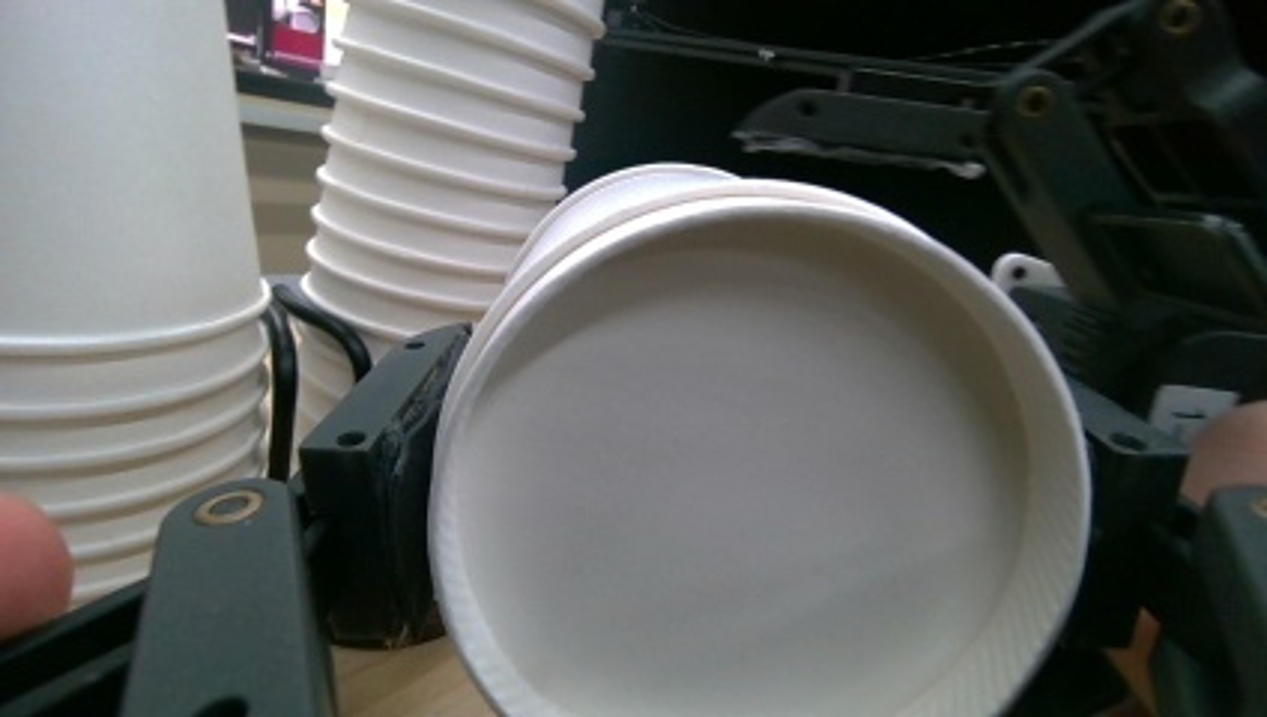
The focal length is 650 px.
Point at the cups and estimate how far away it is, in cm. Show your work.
Pixel: (757, 461)
Endpoints: (437, 440), (1083, 440)
Apparent span = 1083 - 437 = 646 px
Actual span ≈ 7.2 cm
Distance = focal length · actual span / apparent span = 650 · 7.2 / 646 = 7.2 cm
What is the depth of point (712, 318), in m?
0.07
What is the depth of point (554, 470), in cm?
7.5
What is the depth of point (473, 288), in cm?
22.0
